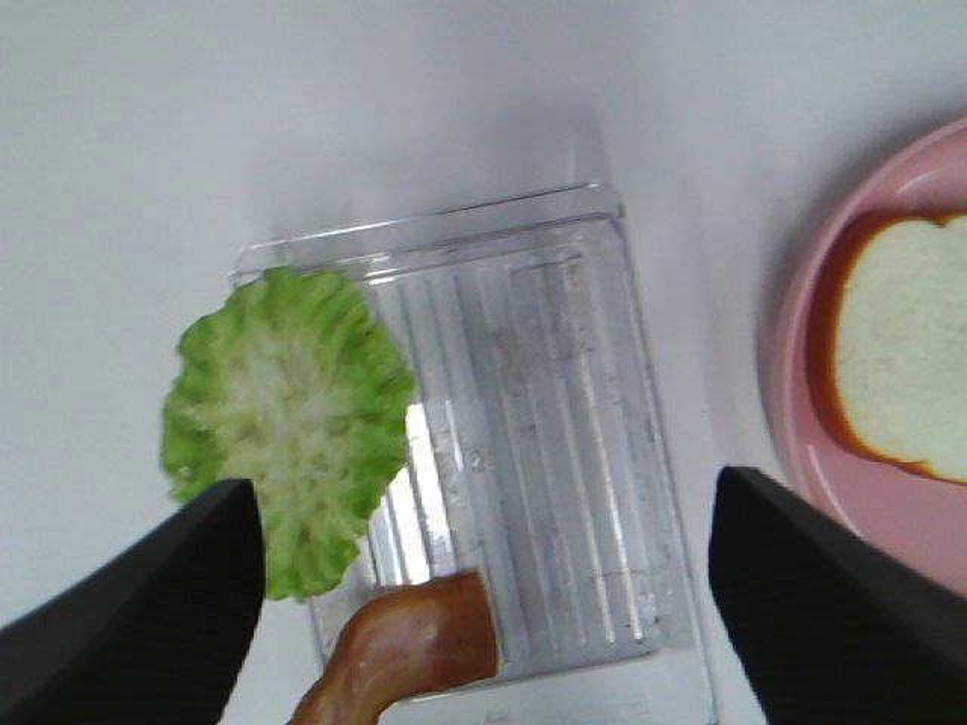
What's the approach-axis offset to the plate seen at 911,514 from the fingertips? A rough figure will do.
15 cm along the approach axis.
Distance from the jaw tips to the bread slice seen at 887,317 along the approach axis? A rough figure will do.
Close to 15 cm.
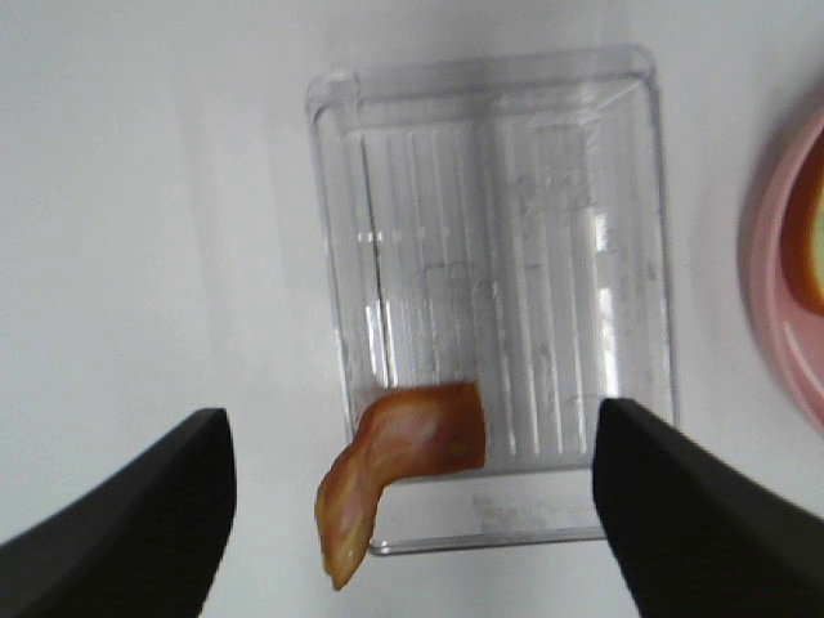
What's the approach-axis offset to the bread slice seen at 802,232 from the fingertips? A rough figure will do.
16 cm along the approach axis.
